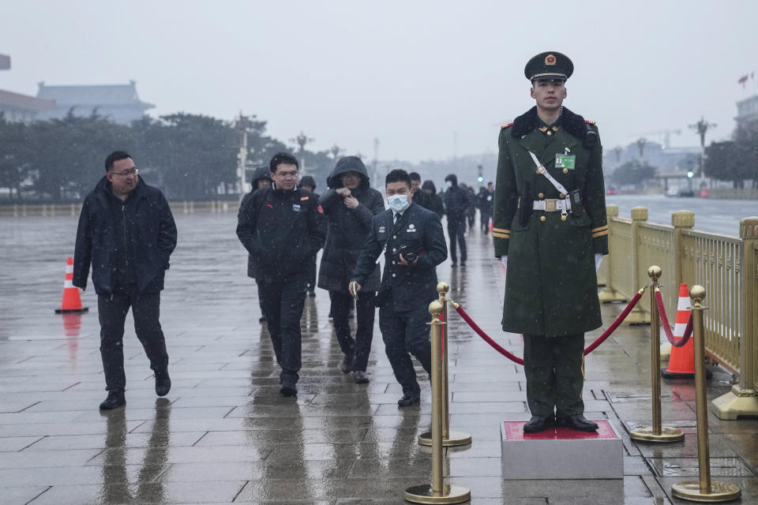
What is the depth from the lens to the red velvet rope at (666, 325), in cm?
568.0
